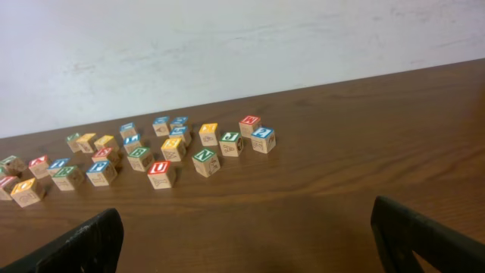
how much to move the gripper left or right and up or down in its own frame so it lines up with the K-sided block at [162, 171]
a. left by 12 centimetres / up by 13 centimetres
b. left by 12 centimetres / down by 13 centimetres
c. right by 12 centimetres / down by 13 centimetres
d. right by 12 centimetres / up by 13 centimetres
b
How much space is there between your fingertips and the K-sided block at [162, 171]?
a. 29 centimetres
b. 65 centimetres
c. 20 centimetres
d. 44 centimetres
a
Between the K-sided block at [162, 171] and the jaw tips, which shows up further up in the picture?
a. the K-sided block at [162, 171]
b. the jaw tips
a
